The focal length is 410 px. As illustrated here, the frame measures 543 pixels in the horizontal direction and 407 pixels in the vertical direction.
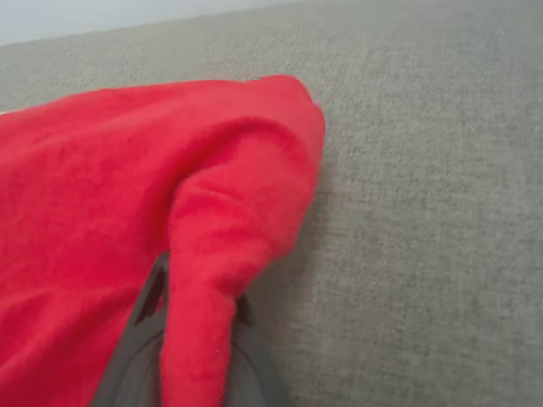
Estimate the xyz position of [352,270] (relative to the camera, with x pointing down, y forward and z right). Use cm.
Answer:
(1.6, 10.5, 2.0)

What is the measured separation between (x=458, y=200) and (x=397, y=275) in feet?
0.089

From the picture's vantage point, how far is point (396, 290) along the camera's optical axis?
0.326 ft

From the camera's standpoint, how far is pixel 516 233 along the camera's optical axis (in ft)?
0.340

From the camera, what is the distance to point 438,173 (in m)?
0.120

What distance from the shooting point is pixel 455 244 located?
0.343 ft

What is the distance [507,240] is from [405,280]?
0.025 meters

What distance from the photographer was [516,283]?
0.315 feet

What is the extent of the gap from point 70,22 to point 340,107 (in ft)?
1.208

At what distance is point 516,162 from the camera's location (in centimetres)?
11.7

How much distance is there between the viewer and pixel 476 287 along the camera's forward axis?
0.097 m

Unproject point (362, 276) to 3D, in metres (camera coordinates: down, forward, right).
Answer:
(0.018, 0.103, 0.022)

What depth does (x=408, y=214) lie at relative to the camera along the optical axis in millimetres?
113

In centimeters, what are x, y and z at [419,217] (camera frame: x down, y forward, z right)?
(0.4, 11.1, 3.7)

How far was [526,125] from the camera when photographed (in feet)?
0.410
